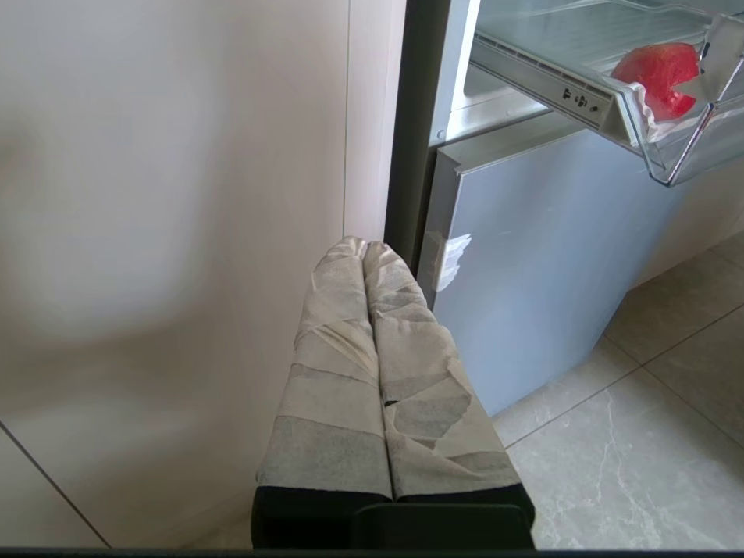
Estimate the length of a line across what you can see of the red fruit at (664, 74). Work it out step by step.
Real size: about 6.0 cm
Endpoints: (646, 94), (693, 46)
Apparent size = sqrt((693 - 646)^2 + (94 - 46)^2) = 67 px
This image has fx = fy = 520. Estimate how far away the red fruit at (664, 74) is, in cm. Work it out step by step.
Depth = focal length * real size / apparent size = 520 * 6.0 / 67 = 46.6 cm
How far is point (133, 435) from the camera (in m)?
0.738
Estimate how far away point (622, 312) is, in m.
1.407
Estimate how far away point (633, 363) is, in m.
1.301
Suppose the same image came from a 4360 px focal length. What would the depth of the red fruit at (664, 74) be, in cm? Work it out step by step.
Depth = focal length * real size / apparent size = 4360 * 6.0 / 67 = 390.4 cm
